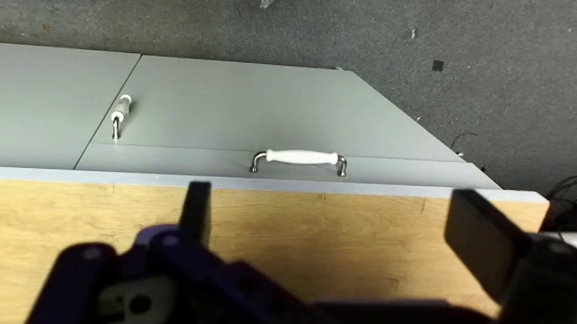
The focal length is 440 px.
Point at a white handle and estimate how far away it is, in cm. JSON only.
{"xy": [302, 157], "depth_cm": 58.7}
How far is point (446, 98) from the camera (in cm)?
141.6
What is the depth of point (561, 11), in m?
1.321
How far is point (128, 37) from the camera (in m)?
1.266
